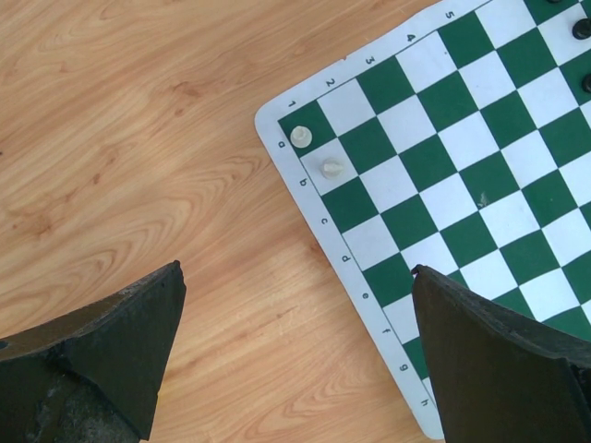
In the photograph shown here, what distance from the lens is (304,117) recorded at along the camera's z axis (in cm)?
34.0

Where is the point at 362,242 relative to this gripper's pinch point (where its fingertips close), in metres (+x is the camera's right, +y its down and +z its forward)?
(0.057, -0.001, 0.194)

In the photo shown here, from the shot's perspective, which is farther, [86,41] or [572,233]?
[86,41]

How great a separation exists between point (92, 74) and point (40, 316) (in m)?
0.23

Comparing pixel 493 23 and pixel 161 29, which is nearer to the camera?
pixel 493 23

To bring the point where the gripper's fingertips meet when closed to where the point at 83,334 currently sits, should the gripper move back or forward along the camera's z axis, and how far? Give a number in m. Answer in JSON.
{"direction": "back", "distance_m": 0.067}

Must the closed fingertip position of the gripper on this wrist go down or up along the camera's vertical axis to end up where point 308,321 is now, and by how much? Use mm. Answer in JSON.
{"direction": "down", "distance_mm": 70}

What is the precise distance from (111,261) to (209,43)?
0.21 m

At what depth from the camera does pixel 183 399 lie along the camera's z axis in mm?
368

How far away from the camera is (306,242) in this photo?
13.70 inches

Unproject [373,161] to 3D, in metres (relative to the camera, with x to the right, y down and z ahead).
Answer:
(0.066, -0.050, 0.338)

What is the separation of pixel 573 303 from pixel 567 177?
0.11 metres

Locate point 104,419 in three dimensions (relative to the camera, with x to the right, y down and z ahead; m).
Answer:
(-0.043, 0.044, 0.089)

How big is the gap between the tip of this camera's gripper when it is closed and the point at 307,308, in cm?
21.1

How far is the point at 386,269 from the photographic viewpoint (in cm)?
34.3

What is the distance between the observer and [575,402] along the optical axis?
0.06 metres

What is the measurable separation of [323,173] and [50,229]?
25.4 centimetres

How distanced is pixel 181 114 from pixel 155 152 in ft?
0.13

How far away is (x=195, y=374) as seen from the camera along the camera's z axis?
36.5cm

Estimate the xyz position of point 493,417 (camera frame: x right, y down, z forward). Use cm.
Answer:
(4.4, 4.4, 8.7)

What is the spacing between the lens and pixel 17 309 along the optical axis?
375mm

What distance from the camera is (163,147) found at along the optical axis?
1.156 ft

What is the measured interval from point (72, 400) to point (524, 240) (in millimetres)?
348

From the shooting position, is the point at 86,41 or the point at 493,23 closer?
the point at 493,23

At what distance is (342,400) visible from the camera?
14.00 inches
